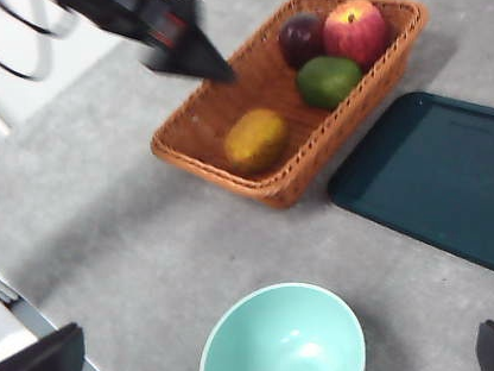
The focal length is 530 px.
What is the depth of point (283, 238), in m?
0.509
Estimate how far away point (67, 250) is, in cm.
59.6
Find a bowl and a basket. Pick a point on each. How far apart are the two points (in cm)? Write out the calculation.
Bowl: at (283, 365), depth ~ 41.9 cm
Basket: at (188, 140), depth ~ 59.4 cm
Offset across the image ~ 22.4 cm
Depth offset = 59.4 - 41.9 = 17.5 cm
Distance = sqrt(offset across the image**2 + depth offset**2) = sqrt(22.4**2 + 17.5**2) = 28.4 cm
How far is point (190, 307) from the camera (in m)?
0.492
